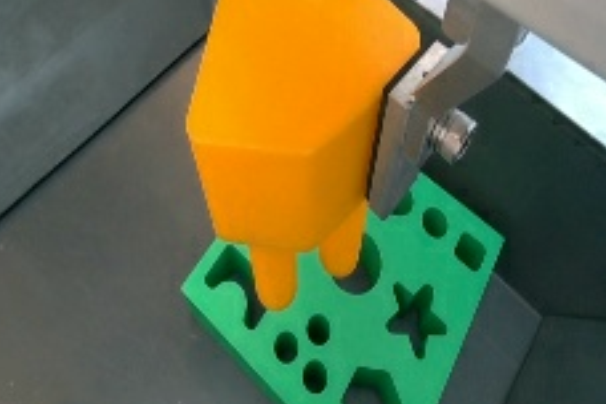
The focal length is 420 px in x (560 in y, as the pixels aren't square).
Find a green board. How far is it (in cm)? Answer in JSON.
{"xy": [389, 338], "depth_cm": 37.5}
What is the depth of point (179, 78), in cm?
55.6
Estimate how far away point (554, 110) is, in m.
0.36
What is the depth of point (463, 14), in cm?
9.5
